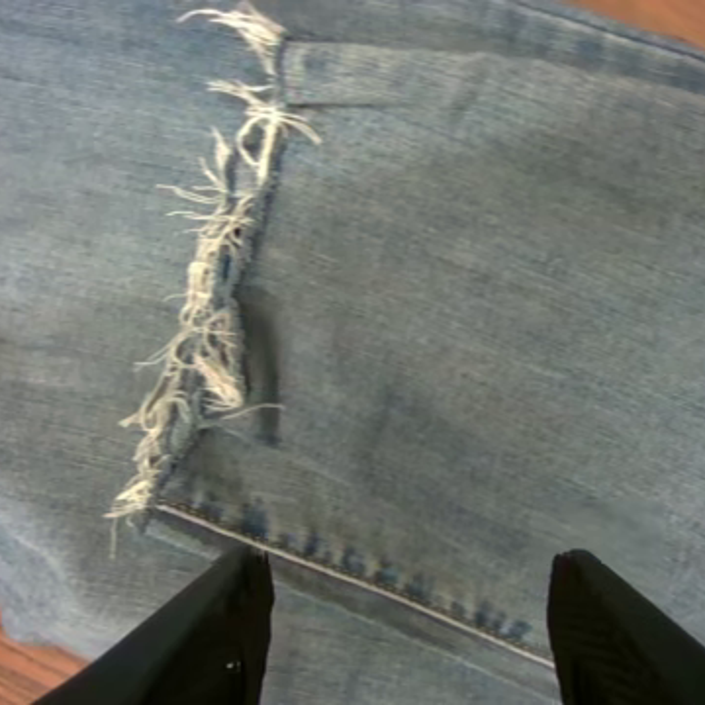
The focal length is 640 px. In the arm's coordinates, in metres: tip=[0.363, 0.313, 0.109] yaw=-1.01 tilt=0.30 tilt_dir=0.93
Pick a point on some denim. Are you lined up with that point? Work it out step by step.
Denim: at (633, 296)
Spot straight below the gripper: (449, 404)
Gap right in the image ≈ 0.057 m
Gap up in the image ≈ 0.036 m
Image right, in the arm's axes = (cos(yaw), sin(yaw)) = (cos(-1.01), sin(-1.01)) = (0.532, -0.847)
Image up, in the arm's axes = (-sin(yaw), cos(yaw)) = (0.847, 0.532)
Move = gap right × image right + gap up × image up = 0.057 × (0.532, -0.847) + 0.036 × (0.847, 0.532) = (0.061, -0.029) m
New position = tip + move = (0.363, 0.313) + (0.061, -0.029) = (0.424, 0.284) m
Distance to move = √(0.061² + (-0.029)²) = 0.068 m
Lined up (within 0.02 m)? 0.068 ≥ 0.02, so no
